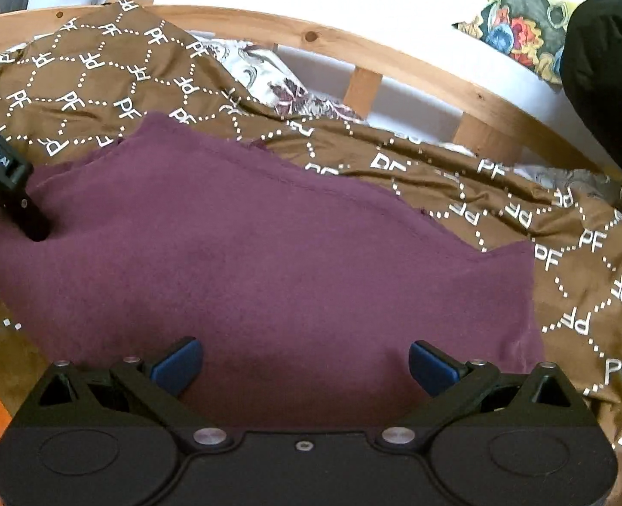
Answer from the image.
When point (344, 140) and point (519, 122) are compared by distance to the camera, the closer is point (344, 140).
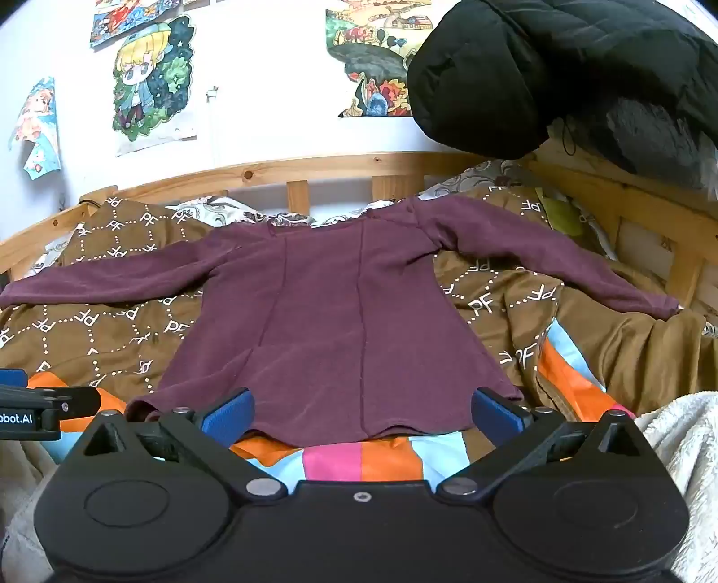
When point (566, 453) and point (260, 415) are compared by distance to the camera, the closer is point (566, 453).
